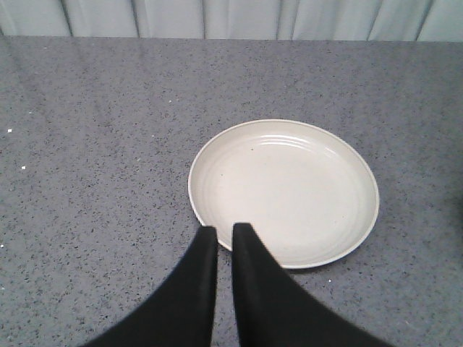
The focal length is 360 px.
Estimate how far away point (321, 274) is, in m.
0.335
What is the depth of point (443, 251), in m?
0.350
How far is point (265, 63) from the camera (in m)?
0.588
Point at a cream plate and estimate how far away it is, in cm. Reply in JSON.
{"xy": [283, 176], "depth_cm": 40.8}
